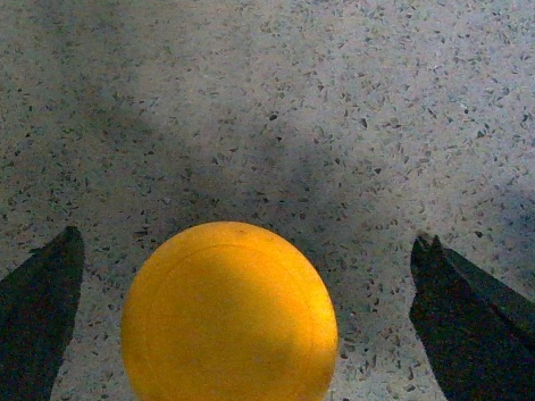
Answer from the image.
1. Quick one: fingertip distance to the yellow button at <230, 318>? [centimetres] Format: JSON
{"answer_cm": 2.6}
